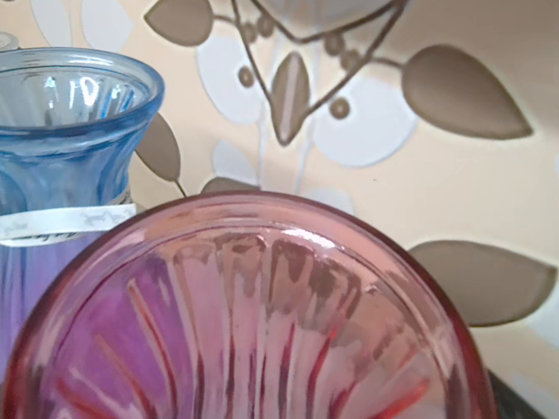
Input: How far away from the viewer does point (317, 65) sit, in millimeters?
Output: 312 mm from the camera.
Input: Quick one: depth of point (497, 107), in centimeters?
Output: 28 cm.
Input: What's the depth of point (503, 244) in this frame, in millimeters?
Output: 312 mm.
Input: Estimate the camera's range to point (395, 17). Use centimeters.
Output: Approximately 28 cm.
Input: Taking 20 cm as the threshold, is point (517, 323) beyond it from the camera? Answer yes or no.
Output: Yes
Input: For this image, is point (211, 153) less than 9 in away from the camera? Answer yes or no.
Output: No
